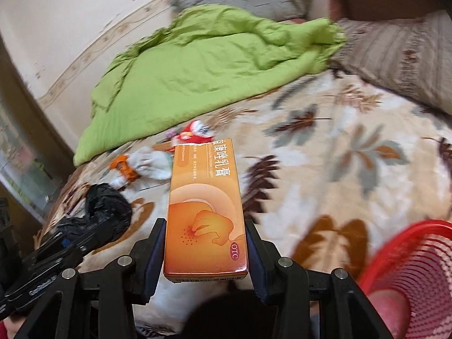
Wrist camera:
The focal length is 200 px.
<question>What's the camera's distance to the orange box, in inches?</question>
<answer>Approximately 4 in.</answer>
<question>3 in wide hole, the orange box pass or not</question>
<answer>Yes.</answer>
